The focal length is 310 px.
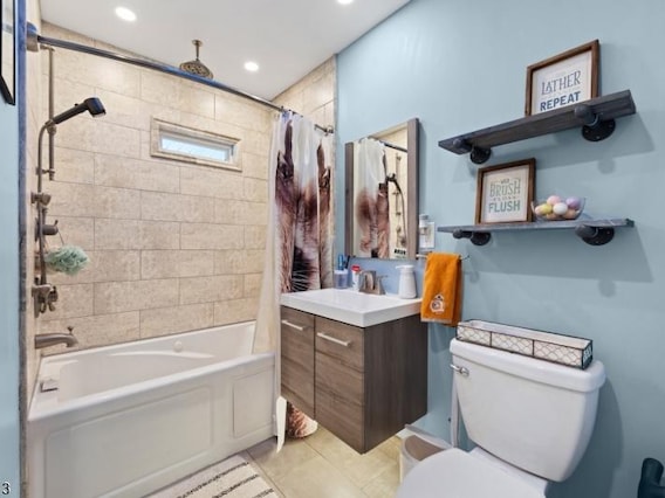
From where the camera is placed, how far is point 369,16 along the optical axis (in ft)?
6.46

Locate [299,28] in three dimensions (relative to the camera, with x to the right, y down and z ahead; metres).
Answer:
(-0.22, -1.46, 2.06)

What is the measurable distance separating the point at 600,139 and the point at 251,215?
2.49 metres

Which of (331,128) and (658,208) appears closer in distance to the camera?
(658,208)

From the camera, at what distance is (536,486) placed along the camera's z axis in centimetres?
110

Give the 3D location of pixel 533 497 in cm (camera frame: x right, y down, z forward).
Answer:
(61, 76, 97)

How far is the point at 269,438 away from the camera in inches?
80.6

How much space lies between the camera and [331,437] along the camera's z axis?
2.08 metres

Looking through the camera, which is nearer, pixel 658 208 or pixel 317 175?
pixel 658 208

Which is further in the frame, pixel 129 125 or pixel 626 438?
pixel 129 125

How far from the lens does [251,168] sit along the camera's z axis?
295 centimetres

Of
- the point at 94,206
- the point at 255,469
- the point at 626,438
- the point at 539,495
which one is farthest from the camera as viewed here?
the point at 94,206

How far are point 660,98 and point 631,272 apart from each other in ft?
1.97

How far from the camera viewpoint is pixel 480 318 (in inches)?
61.2

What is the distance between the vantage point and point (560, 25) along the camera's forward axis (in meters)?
1.31

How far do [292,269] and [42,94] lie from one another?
1.96 m

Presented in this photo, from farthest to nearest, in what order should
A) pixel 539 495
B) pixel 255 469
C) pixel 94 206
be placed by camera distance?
1. pixel 94 206
2. pixel 255 469
3. pixel 539 495

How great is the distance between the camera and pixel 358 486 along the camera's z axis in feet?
5.47

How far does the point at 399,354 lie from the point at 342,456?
32.4 inches

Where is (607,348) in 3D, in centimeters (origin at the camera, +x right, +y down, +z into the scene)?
(103, 38, 122)

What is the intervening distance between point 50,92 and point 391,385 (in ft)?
7.98

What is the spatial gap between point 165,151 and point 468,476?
9.01 feet

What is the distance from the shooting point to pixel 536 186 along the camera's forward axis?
1.38 metres
